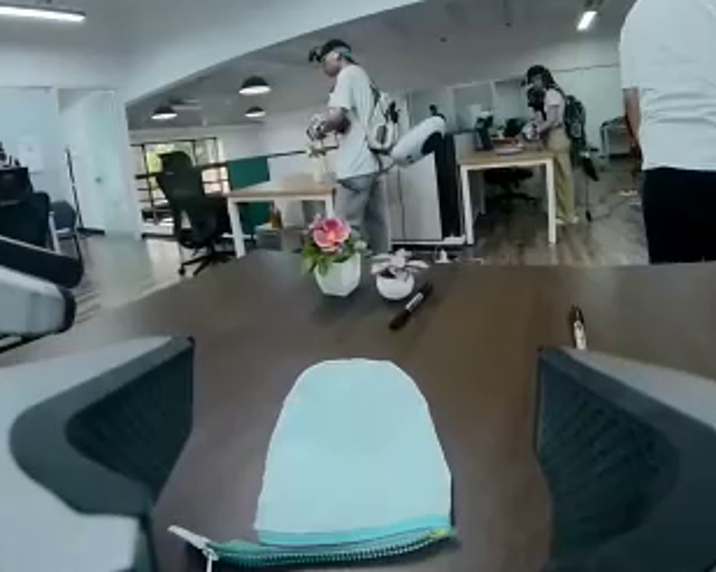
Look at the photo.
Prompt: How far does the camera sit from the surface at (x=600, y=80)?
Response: 3.888 m

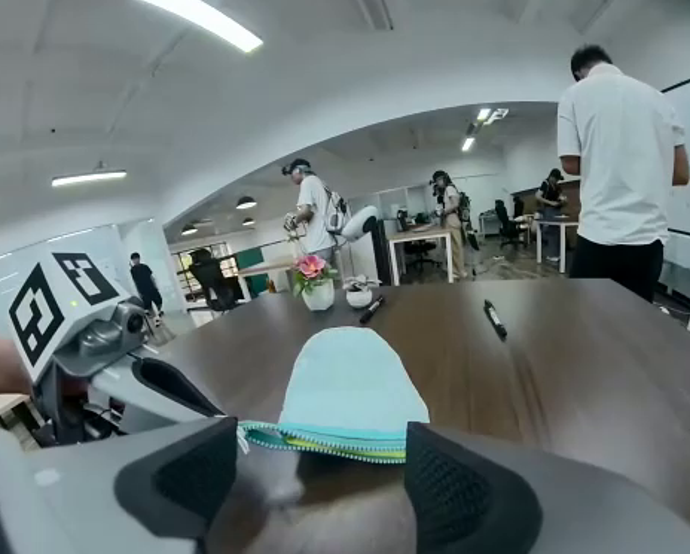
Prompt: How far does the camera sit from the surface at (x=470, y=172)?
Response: 4.799 m

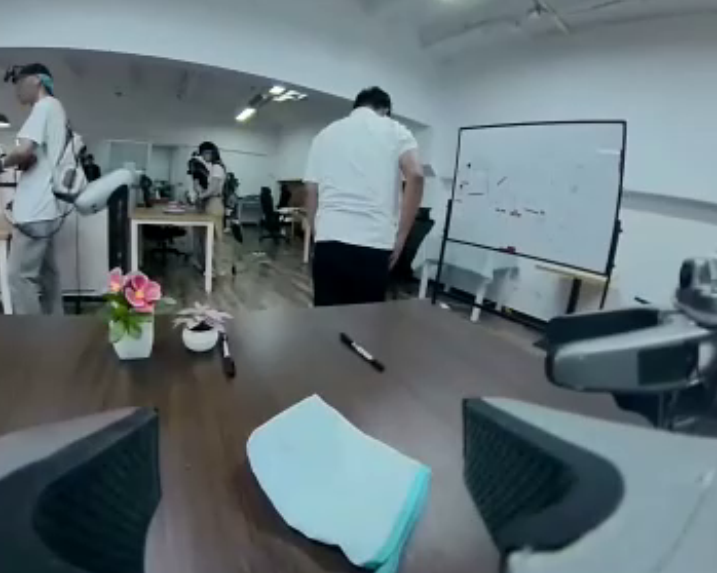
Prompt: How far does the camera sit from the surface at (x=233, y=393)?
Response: 0.414 m

